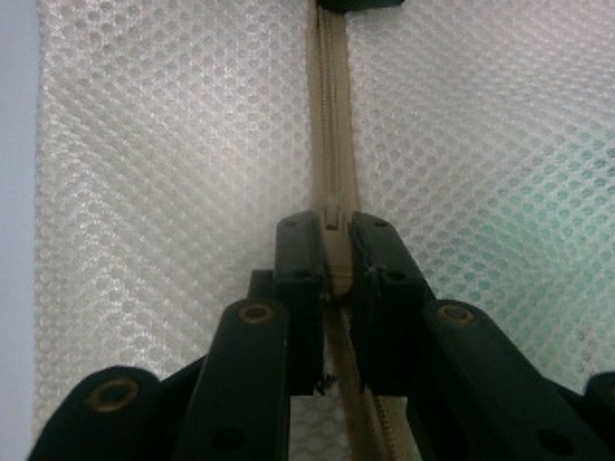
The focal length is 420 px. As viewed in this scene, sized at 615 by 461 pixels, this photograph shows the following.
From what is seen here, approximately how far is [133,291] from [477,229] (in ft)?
0.323

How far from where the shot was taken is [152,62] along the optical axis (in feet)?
0.382

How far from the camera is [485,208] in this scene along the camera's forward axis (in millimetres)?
126

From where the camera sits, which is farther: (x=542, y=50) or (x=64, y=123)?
(x=542, y=50)

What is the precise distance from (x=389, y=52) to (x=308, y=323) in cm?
9.7

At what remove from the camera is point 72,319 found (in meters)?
0.107

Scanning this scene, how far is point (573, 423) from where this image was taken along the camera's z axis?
50mm

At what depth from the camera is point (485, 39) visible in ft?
0.450

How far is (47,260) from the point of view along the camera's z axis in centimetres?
10.7

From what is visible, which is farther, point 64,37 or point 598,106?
point 598,106

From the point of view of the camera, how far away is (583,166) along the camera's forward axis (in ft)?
0.425

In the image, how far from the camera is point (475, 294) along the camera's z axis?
0.119 meters

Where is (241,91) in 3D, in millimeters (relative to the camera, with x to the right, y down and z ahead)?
(-20, -41, 122)

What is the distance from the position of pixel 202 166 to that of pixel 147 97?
0.025 meters

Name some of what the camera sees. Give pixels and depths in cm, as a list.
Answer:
- beige zipper [327,116]: 11.0 cm
- zipper slider [331,212]: 10.2 cm

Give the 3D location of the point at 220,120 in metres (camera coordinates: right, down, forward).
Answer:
(-0.026, -0.032, 0.120)

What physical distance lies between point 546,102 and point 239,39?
0.098 meters
